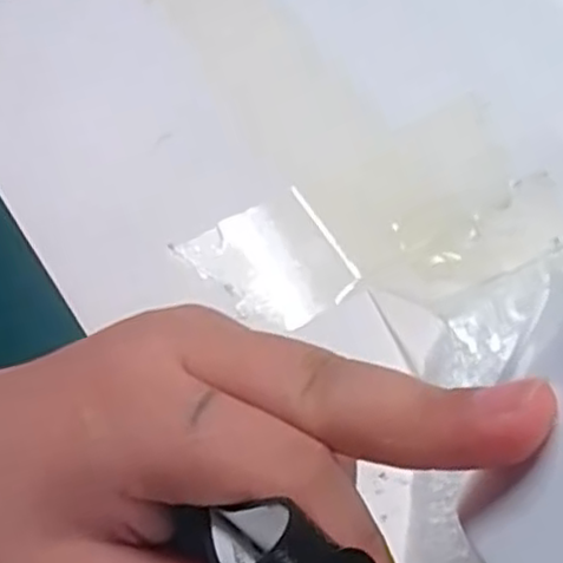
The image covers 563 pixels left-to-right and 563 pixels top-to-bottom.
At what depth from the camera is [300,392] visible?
144 millimetres

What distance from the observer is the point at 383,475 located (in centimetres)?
23.8

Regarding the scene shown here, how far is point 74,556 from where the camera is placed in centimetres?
15.4

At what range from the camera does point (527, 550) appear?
0.413ft

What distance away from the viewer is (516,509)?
0.424ft

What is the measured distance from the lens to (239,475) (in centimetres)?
13.5

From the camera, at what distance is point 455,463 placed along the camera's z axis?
0.439ft

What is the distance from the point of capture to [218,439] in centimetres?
13.9

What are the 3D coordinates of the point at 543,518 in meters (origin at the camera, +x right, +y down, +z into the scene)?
(0.042, 0.037, 0.125)

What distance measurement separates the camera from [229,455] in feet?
0.45
